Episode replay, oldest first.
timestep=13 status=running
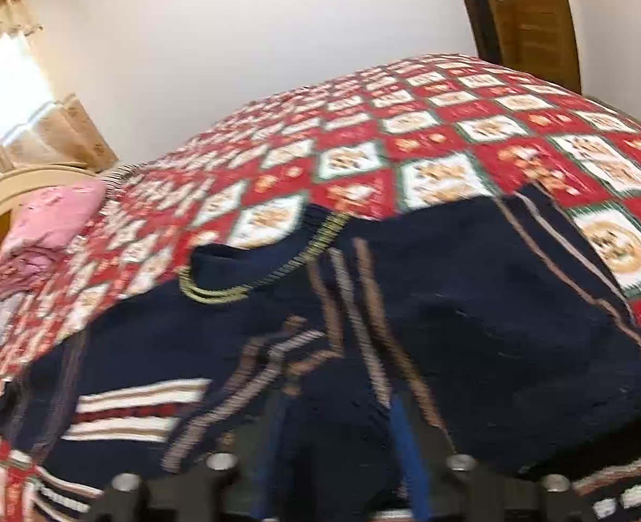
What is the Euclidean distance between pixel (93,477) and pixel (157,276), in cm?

24.1 cm

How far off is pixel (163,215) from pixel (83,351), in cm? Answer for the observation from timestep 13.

31.5 cm

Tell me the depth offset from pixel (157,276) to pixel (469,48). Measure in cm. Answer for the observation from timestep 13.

138.1 cm

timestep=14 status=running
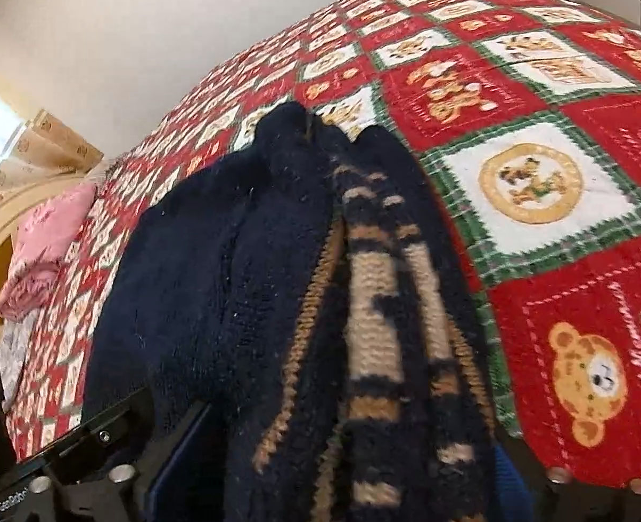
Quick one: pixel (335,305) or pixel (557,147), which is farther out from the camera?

pixel (557,147)

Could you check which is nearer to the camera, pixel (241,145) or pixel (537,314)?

pixel (537,314)

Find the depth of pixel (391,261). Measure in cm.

9.3 cm

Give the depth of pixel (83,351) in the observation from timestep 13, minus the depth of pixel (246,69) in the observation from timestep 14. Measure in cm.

-45.2 cm

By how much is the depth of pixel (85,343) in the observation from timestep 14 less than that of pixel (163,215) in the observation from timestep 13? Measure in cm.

15.8 cm

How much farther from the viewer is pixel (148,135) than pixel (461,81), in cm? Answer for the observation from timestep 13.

142.2 cm

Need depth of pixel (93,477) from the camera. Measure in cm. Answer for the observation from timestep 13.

14.8 cm

